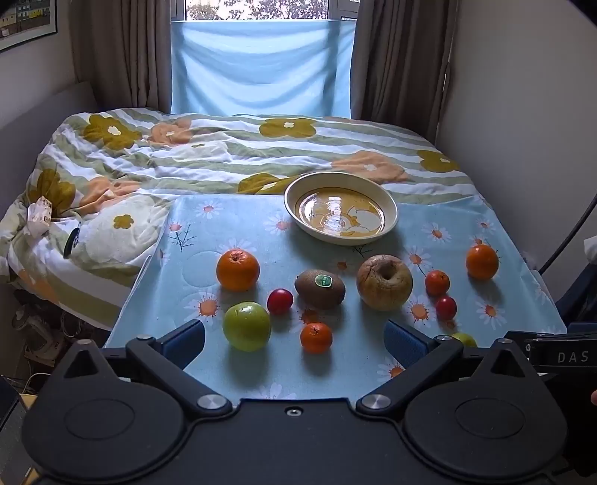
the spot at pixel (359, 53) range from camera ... 1.173 meters
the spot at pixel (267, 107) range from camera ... 1.513 meters
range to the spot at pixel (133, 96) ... 1.225 meters
